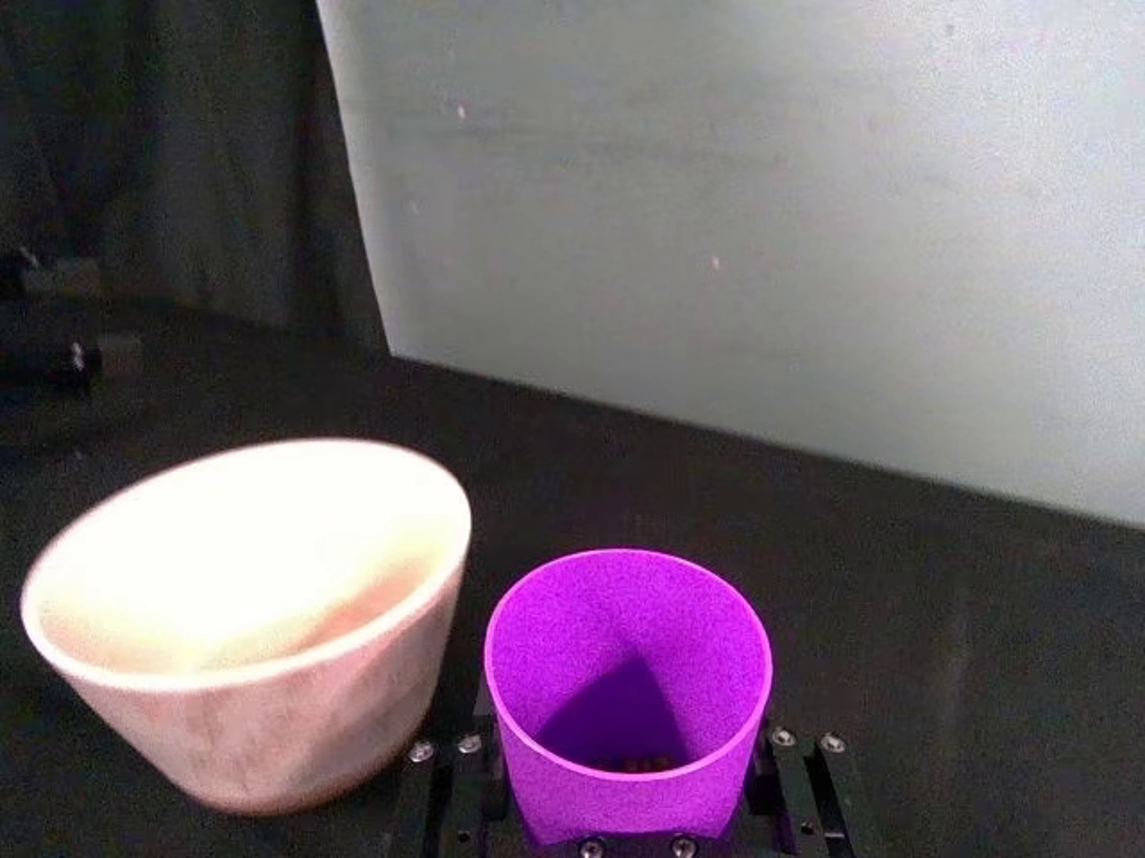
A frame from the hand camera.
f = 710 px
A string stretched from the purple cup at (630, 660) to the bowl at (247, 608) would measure 0.191 m.
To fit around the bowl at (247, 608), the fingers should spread 0.130 m.
